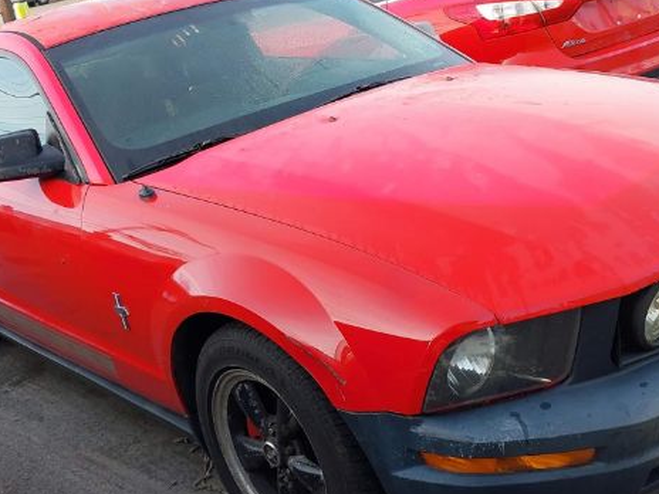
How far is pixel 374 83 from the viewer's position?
350 centimetres

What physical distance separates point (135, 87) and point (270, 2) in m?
0.81

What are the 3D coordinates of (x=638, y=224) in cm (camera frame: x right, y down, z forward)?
(72, -5, 223)

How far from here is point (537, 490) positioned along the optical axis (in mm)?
2122

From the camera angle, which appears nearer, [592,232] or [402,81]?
[592,232]

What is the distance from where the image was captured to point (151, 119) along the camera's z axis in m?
3.19

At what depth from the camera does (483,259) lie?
7.12 ft

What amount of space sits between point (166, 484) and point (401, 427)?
1.46 m

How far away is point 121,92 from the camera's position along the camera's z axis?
129 inches

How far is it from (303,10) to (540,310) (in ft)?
6.99

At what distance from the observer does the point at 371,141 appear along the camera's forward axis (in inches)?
111

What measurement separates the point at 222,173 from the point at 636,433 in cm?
140

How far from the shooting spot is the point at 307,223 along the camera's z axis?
2.45 metres

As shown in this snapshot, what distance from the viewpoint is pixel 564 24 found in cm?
579

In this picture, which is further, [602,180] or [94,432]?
[94,432]

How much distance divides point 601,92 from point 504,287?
4.12 feet

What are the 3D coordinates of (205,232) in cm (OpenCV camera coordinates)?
(-34, -4, 264)

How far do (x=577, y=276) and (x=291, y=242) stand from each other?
72 cm

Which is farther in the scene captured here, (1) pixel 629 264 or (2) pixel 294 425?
(2) pixel 294 425

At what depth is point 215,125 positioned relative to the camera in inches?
125

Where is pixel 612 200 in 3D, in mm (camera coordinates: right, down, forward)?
(685, -111, 2304)

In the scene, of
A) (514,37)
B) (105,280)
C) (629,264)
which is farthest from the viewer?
(514,37)

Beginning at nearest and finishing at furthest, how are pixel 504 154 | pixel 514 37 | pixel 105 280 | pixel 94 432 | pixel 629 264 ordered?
pixel 629 264, pixel 504 154, pixel 105 280, pixel 94 432, pixel 514 37
